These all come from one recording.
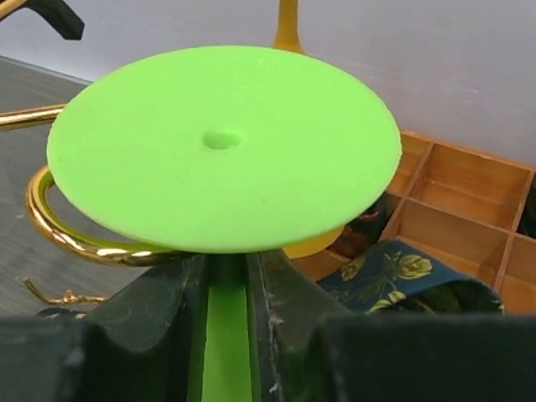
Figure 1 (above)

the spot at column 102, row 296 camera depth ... 41.9 cm
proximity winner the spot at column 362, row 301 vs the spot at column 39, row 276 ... The spot at column 362, row 301
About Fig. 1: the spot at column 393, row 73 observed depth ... 48.1 cm
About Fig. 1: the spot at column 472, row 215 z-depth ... 47.4 cm
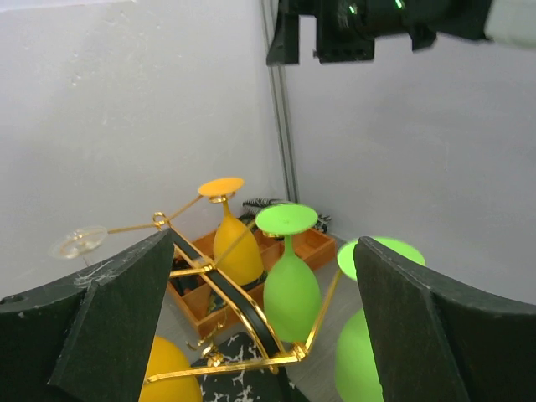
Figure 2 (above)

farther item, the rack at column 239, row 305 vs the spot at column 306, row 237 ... The spot at column 306, row 237
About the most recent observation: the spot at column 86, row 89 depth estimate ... 59.9 cm
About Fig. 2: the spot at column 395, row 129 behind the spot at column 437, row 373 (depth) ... 57.0 cm
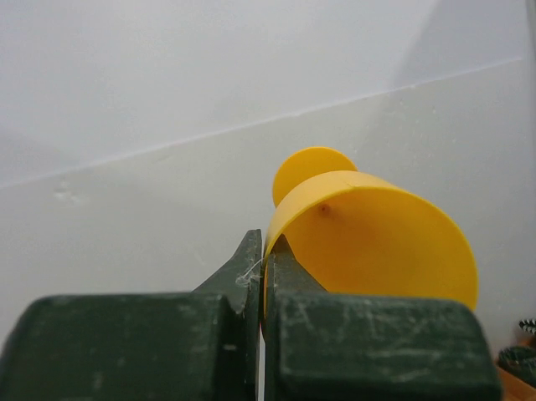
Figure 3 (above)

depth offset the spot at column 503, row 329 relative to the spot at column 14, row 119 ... 26.2 cm
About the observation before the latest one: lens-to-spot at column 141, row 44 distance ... 63.5 cm
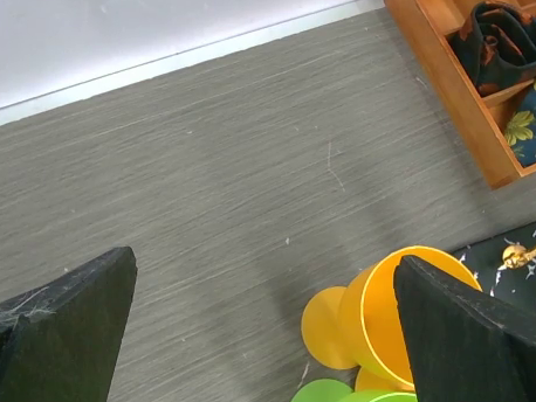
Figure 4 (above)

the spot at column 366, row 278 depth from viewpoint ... 26.9 cm
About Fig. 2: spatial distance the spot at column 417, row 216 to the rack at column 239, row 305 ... 52.1 cm
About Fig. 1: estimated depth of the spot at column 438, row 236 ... 43.4 cm
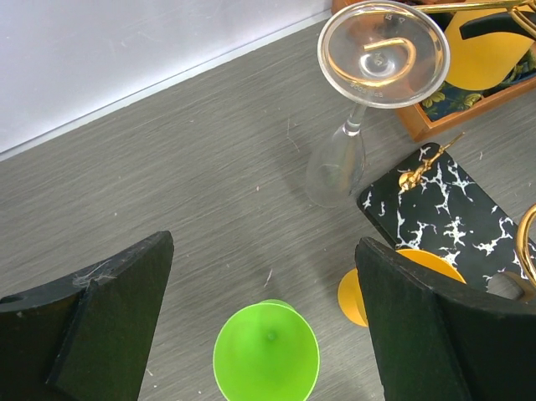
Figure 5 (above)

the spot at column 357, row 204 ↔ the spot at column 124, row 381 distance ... 38.4 cm
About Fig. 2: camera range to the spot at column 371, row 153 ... 71.6 cm
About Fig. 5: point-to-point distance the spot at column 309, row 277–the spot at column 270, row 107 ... 25.2 cm
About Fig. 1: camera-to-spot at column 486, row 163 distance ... 46.9 cm
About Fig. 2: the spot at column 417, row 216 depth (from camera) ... 68.5 cm
